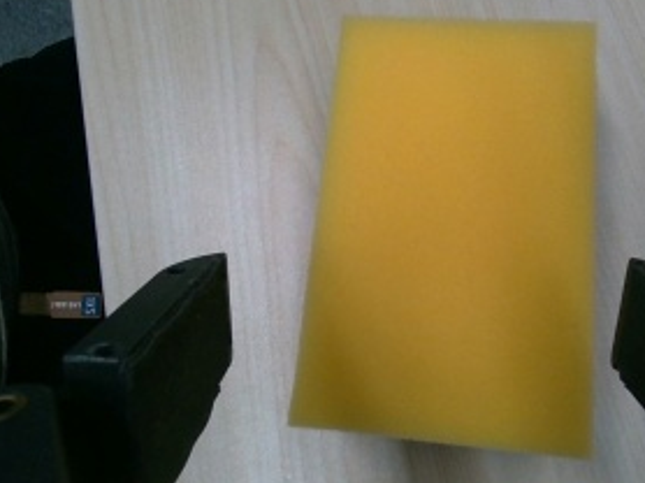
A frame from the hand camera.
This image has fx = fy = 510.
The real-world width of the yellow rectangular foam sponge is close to 6.8 centimeters.
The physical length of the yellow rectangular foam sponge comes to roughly 10.7 centimeters.
